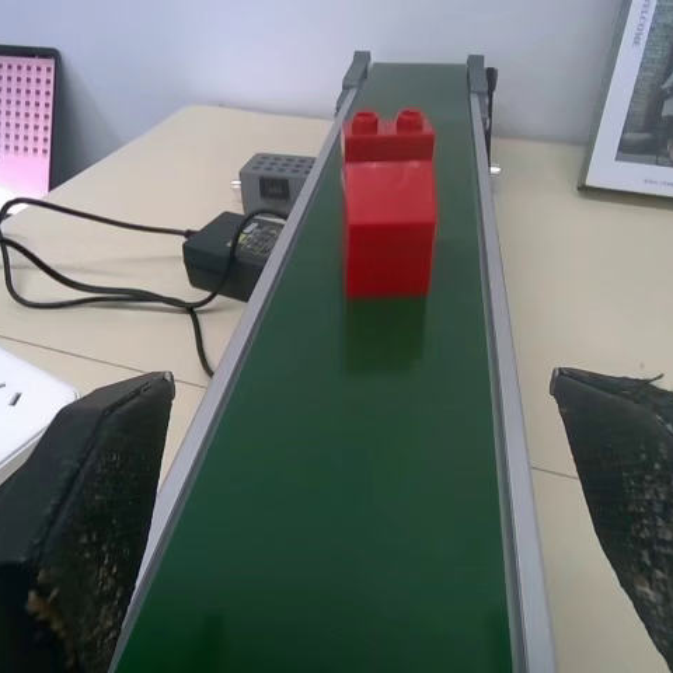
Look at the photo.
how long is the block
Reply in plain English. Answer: Best guess, 6.4 centimeters.
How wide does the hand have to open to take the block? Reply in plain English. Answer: My estimate is 3.2 centimeters.
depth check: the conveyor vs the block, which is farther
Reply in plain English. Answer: I'd go with the block.
